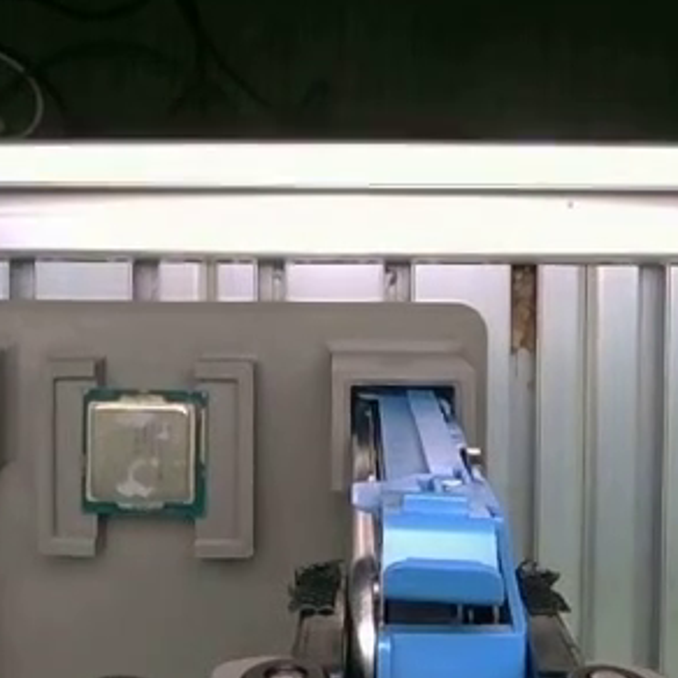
If a robot sorting these two by position mixed up its rule and ordered them right-to-left instead of left-to-right, which comes first, the processor chip at 145,449 or the disk at 412,449?
=> the disk
If the processor chip at 145,449 swapped spots with whatever lies at the centre of the frame, would the centre item head right or left?
=> left
